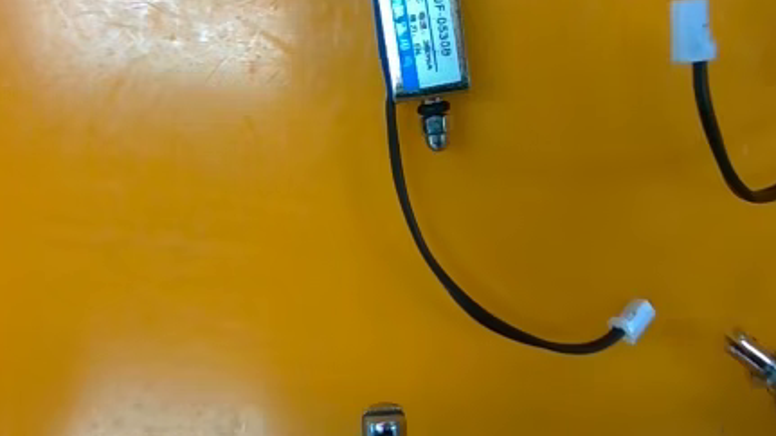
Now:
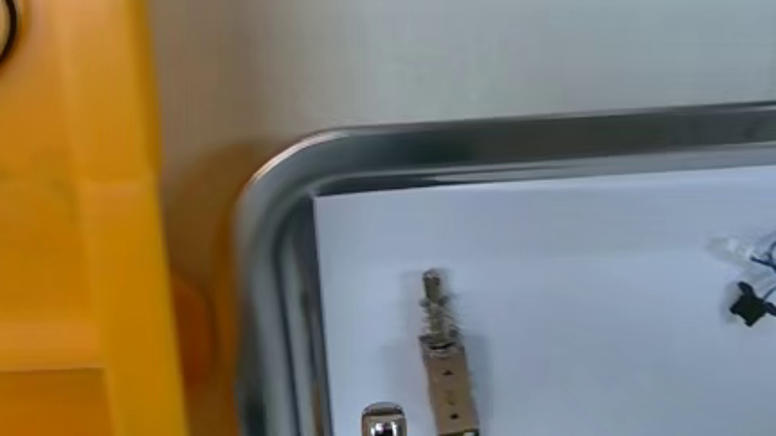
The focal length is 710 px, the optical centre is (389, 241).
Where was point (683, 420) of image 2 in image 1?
out of view
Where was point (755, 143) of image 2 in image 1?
out of view
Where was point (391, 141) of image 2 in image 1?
out of view
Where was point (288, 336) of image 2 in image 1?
out of view
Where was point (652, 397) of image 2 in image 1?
out of view
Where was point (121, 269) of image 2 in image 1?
out of view
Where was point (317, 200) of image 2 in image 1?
out of view
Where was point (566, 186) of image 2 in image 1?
out of view
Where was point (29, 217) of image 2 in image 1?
out of view
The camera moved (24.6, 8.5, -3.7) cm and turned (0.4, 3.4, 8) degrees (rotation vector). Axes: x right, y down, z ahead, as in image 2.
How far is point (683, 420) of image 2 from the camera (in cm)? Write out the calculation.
Match in image 1: out of view, so can't triangulate
Depth: about 24.5 cm
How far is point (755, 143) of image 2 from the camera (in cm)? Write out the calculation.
Match in image 1: out of view, so can't triangulate
Depth: about 19.0 cm
